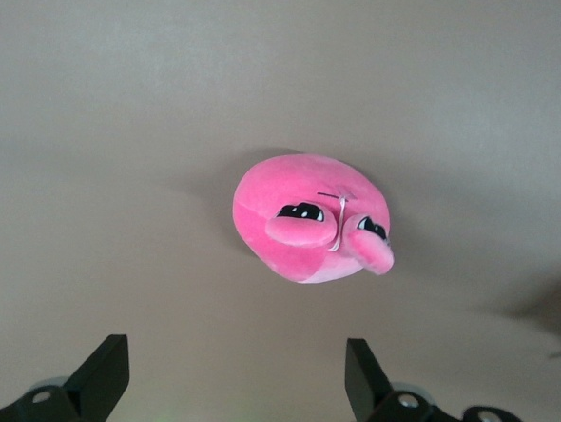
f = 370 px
the pink toy in-plane TCP correction: Right: 5.4 cm and up: 5.3 cm
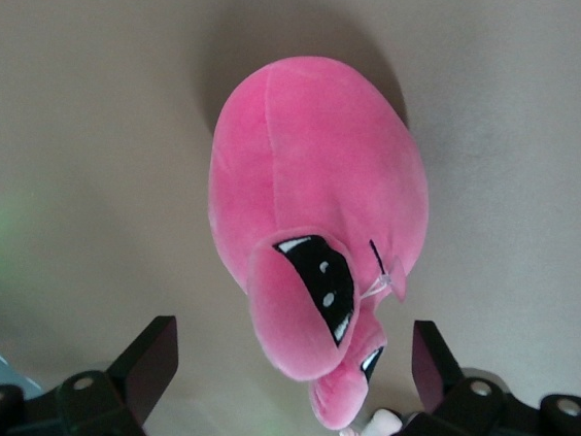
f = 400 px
the pink toy @ (318, 183) in-plane TCP correction: Right: 1.0 cm and up: 6.4 cm
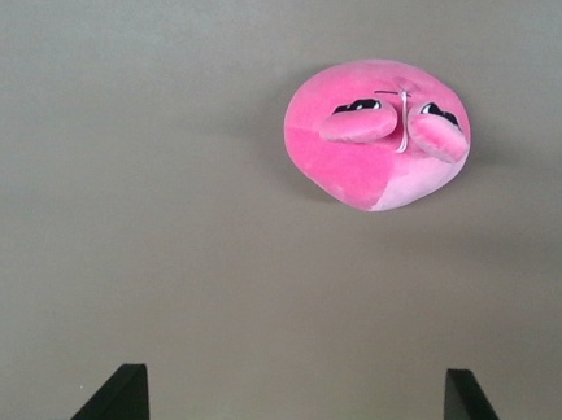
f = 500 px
the pink toy @ (378, 132) in-plane TCP correction: Right: 4.9 cm and up: 10.2 cm
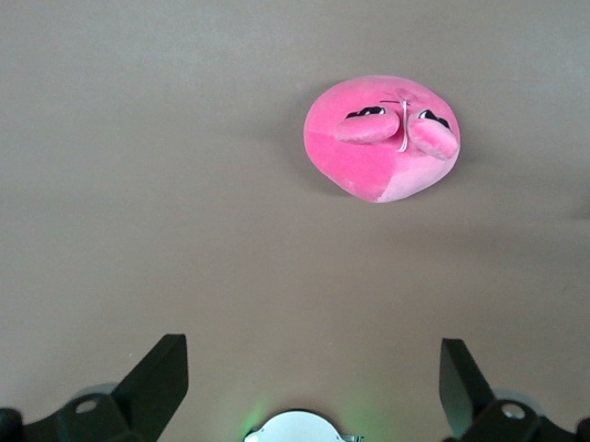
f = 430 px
the pink toy @ (380, 134) in-plane TCP correction: Right: 4.6 cm and up: 10.5 cm
